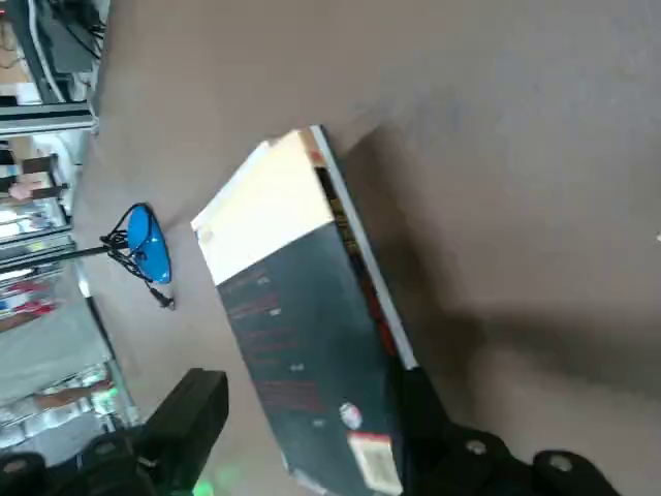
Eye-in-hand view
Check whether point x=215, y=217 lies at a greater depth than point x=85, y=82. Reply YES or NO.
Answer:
NO
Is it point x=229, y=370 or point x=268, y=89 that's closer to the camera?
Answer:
point x=268, y=89
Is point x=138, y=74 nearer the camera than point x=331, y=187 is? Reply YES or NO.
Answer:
NO
